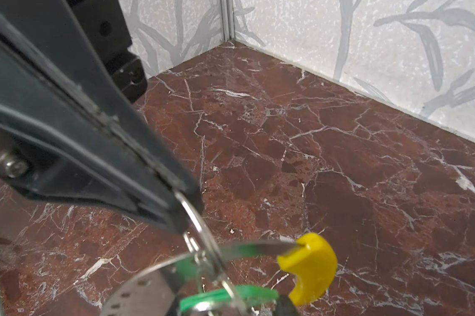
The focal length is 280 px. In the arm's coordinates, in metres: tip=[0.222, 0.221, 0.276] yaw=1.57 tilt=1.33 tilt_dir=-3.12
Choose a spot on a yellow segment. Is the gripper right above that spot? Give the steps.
Yellow segment: at (309, 266)
Spot straight below the gripper: (224, 307)
Error right in the picture ≈ 0.030 m
Error up in the picture ≈ 0.010 m
Picture right, in the arm's axes = (cos(yaw), sin(yaw)) = (cos(1.57), sin(1.57)) = (0.001, 1.000)
Picture up, in the arm's axes = (-sin(yaw), cos(yaw)) = (-1.000, 0.001)
Move = error right · picture right + error up · picture up = 0.030 · (0.001, 1.000) + 0.010 · (-1.000, 0.001) = (-0.010, 0.030) m
Target = tip + move = (0.222, 0.221) + (-0.010, 0.030) = (0.212, 0.251) m
Distance to move = √((-0.010)² + 0.030²) = 0.032 m
Lined up (within 0.02 m)? 0.032 ≥ 0.02, so no
